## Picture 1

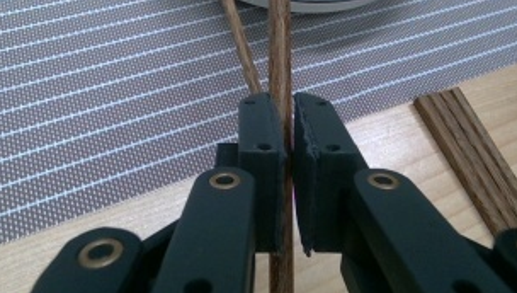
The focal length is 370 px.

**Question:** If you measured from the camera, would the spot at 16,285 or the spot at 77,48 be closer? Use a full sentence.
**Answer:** When the spot at 16,285 and the spot at 77,48 are compared by distance to the camera, the closer is the spot at 16,285.

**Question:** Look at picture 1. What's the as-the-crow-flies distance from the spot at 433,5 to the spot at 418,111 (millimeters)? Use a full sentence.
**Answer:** The actual distance between the spot at 433,5 and the spot at 418,111 is close to 86 mm.

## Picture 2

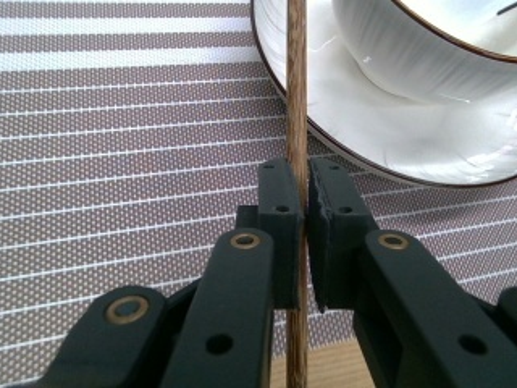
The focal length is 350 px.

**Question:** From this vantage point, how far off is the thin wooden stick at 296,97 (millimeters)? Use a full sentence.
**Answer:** The thin wooden stick at 296,97 is at a depth of 114 mm.

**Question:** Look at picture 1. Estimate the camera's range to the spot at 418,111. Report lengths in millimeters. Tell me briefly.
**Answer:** The spot at 418,111 is at a depth of 201 mm.

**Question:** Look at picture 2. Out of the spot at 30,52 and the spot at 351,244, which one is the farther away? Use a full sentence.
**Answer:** Comparing the spot at 30,52 with the spot at 351,244, the object at greater depth is the spot at 30,52.

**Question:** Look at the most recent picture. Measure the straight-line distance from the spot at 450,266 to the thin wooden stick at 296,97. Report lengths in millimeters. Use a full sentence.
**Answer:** A straight line from the spot at 450,266 to the thin wooden stick at 296,97 would be 121 mm long.

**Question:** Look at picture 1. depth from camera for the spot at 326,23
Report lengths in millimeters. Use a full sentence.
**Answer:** The z-distance from the camera to the spot at 326,23 is 221 mm.

